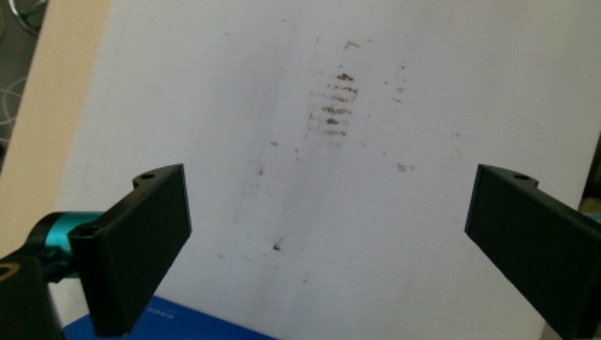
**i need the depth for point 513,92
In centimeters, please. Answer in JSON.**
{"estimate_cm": 28}

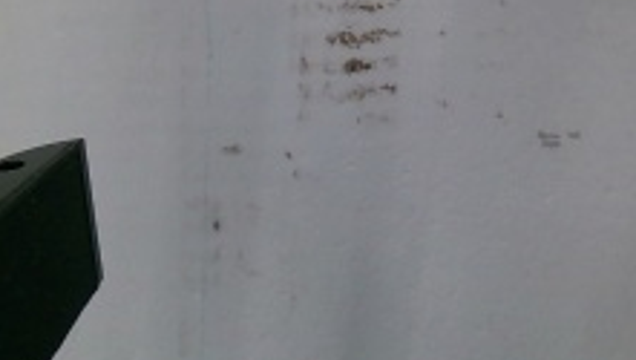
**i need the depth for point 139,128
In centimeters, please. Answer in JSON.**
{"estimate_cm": 26}

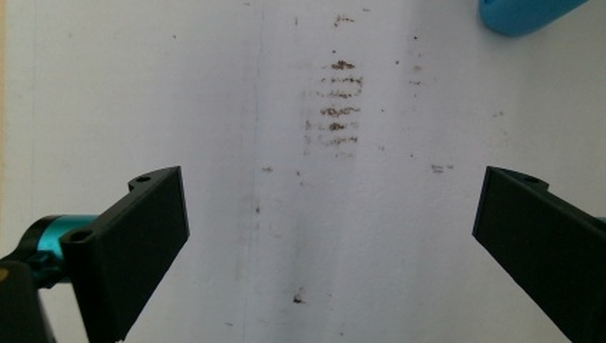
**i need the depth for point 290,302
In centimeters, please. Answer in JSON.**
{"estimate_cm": 24}

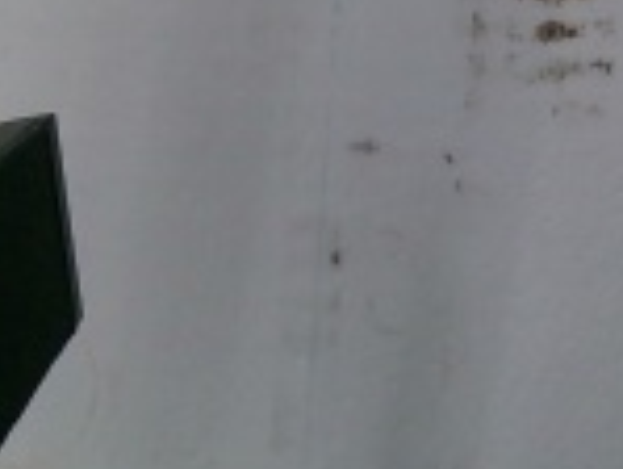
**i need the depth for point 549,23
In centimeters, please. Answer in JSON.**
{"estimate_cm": 23}

